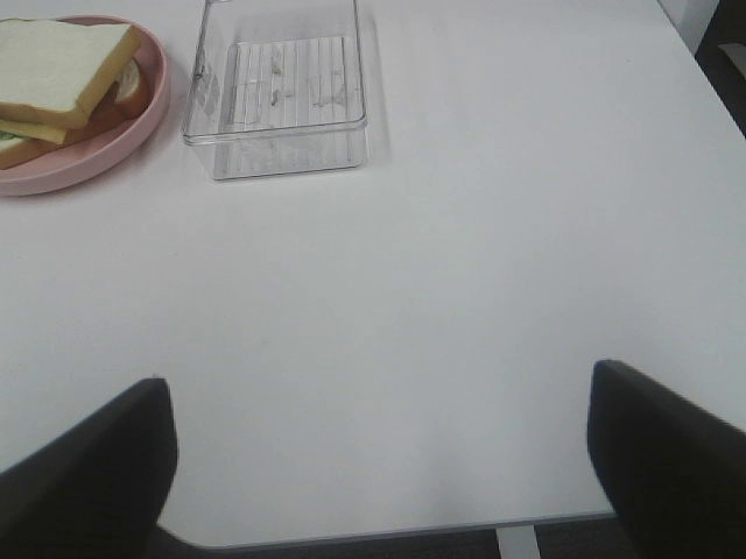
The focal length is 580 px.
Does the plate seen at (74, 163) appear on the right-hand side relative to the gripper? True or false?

false

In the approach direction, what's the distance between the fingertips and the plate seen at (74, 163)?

about 33.4 centimetres

